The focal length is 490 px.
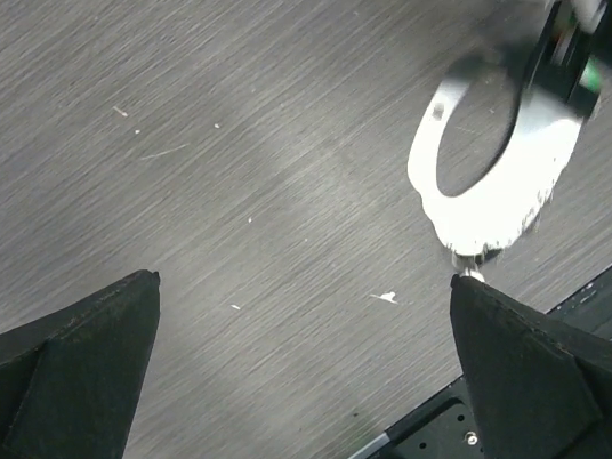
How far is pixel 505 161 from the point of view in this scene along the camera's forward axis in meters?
0.388

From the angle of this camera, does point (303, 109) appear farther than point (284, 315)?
No

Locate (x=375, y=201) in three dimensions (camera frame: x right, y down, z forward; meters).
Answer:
(0.054, -0.022, 0.383)

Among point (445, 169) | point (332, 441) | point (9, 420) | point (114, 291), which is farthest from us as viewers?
point (332, 441)

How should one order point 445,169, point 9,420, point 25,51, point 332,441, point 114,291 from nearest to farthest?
point 9,420, point 114,291, point 25,51, point 445,169, point 332,441

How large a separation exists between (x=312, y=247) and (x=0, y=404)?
31.5 cm

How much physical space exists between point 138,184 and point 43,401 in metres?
0.291

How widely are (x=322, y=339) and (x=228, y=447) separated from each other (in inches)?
4.75

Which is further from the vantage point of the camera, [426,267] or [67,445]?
[426,267]

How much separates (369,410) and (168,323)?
0.184 metres

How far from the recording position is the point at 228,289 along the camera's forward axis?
1.260 ft

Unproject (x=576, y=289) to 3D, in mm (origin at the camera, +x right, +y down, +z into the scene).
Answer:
(232, 51, 420)

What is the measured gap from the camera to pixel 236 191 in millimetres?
369

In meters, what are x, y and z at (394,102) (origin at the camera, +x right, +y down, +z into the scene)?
(0.067, -0.096, 0.368)

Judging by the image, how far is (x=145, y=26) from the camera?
1.106 ft

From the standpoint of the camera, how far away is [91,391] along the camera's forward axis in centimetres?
10.4

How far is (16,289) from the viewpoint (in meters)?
0.366

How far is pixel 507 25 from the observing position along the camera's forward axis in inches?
14.41

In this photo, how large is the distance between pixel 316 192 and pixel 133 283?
25.5 centimetres

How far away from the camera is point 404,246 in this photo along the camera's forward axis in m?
0.393

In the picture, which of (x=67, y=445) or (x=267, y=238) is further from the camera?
(x=267, y=238)

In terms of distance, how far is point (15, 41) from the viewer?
0.330 m

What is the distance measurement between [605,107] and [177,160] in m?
0.339
